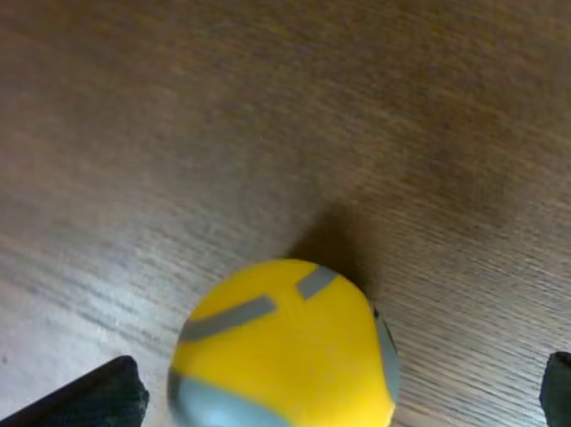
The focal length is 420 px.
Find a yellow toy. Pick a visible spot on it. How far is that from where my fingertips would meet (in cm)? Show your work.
Where the fingertips would meet: at (343, 377), depth ~ 9.5 cm
Yellow toy: at (284, 381), depth ~ 8.7 cm
Forward = object depth - fingertip depth = 8.7 - 9.5 = -0.8 cm
Right of the fingertips ~ -1.2 cm
Down from the fingertips ~ -0.2 cm
Distance = sqrt(forward**2 + right**2 + down**2) = sqrt((-0.8)**2 + (-1.2)**2 + (-0.2)**2) = 1.5 cm
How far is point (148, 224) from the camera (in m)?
0.15
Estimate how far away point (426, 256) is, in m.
0.13
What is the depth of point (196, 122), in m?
0.13
